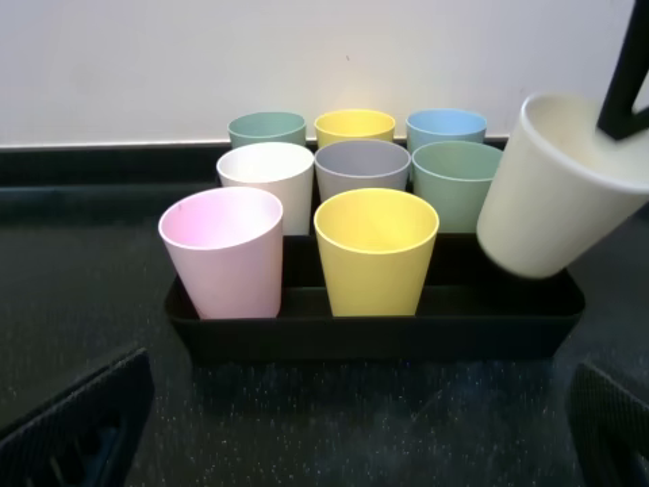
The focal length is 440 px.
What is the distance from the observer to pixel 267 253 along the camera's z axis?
0.263 metres

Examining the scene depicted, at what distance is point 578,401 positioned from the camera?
0.093 metres

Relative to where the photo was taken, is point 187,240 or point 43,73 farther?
point 43,73

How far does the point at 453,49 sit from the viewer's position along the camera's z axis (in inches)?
16.74

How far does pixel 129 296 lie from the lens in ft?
1.135

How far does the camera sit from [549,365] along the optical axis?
0.272 m

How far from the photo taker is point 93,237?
41.7cm

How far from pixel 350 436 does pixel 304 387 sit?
0.043m

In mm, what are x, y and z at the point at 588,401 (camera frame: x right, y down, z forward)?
(55, 33, 88)

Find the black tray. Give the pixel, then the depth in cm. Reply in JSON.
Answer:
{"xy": [373, 342], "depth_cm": 26.8}

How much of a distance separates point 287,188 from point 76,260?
208 millimetres

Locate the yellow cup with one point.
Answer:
(376,250)

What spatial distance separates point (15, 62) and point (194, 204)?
0.326 m

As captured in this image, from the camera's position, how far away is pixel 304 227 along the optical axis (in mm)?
363

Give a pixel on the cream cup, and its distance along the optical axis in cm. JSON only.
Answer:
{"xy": [572, 183], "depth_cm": 19.8}

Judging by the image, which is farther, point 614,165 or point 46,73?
point 46,73

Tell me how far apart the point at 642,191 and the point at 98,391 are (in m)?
0.224

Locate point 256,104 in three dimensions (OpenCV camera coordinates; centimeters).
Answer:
(-7.1, -14.5, 46.1)

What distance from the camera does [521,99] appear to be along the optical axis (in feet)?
1.474
